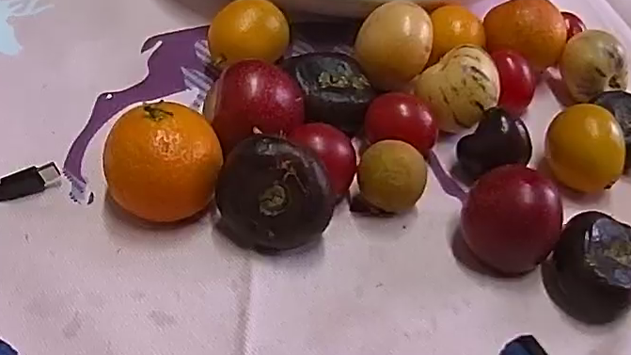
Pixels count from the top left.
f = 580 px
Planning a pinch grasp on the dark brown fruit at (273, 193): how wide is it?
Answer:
Approx. 1.6 in.
